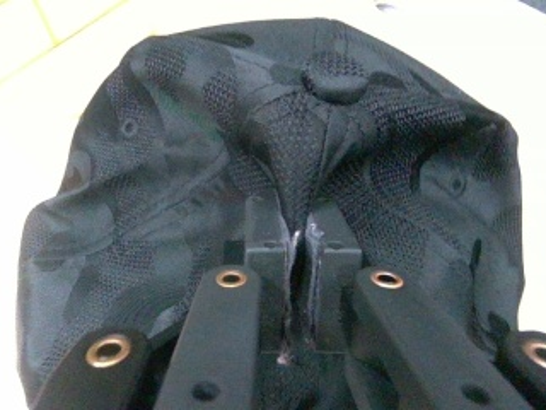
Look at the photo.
Could you estimate how far the point at <62, 74> is from the camera? Roughly is fine. Answer: 28 centimeters
Find the real distance, not the image one, between the point at <55, 69> and the point at <34, 60>. Roughly is fine. Answer: 2 centimeters
Distance of the point at <34, 60> from camera < 56 centimeters? Answer yes or no. Answer: yes
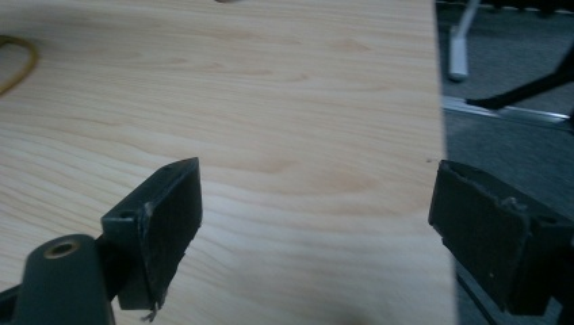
Could you estimate how far the point at <497, 282> is from the camera? Roughly is fine. Answer: 7 centimeters
Find the real distance, not the image one, between the point at <391, 264> and the point at <84, 224>. Roughly is fine. Answer: 17 centimeters
Distance of the point at <84, 224> from camera < 10 centimeters? Answer yes or no. Answer: no
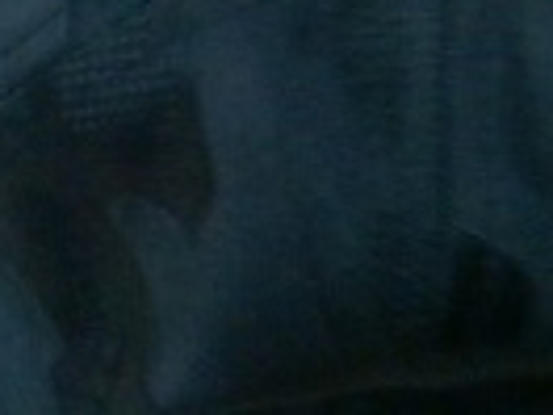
Could you estimate how far the point at <538, 220> is from the camera? Roughly is fine. Answer: 9 centimeters
Find the real distance, not the image one, between the black cap located at <362, 94> and the point at <178, 169>. Roughly is fine. Answer: 2 centimeters
Distance of the black cap located at <362, 94> from camera < 4 centimeters? Answer yes or no. Answer: no
